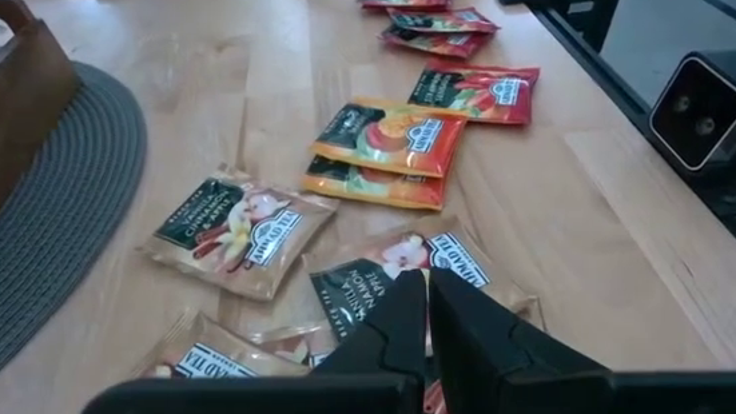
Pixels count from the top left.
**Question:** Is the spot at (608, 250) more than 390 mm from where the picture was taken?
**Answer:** No.

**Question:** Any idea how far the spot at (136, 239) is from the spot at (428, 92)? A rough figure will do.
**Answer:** 189 mm.

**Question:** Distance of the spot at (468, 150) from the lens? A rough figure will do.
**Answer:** 245 mm.

